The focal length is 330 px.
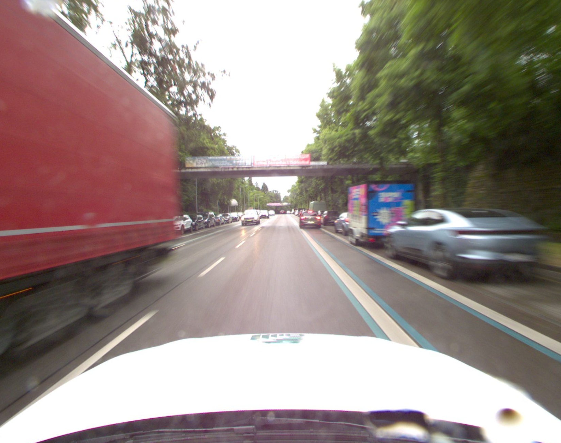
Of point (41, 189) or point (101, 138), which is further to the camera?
point (101, 138)

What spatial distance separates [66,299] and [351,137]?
21.8 m

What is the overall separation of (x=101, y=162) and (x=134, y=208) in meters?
1.15

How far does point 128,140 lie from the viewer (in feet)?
18.8

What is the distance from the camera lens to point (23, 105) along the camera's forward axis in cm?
337

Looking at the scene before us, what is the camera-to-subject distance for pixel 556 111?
14.8m

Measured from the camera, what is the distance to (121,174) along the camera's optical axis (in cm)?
547

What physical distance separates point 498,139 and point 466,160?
6.22 feet

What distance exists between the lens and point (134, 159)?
19.6 ft

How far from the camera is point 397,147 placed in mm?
21332

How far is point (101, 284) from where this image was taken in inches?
192

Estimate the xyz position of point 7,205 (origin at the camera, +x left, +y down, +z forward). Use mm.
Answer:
(2630, -156, 3110)

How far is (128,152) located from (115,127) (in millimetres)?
530

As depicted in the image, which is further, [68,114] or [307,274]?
[307,274]

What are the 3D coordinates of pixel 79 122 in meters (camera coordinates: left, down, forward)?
(2.72, -1.32, 4.34)

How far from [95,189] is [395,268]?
682 centimetres

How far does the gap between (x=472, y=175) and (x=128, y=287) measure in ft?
75.2

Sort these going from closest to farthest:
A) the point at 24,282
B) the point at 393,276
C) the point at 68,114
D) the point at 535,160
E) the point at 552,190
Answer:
the point at 24,282
the point at 68,114
the point at 393,276
the point at 552,190
the point at 535,160

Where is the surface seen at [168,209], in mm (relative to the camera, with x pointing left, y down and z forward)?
(2607, -279, 7580)

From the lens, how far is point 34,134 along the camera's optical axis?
11.5 feet

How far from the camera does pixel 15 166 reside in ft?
10.6

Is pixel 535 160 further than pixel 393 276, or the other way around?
pixel 535 160

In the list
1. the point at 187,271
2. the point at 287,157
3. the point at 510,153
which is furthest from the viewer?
the point at 287,157
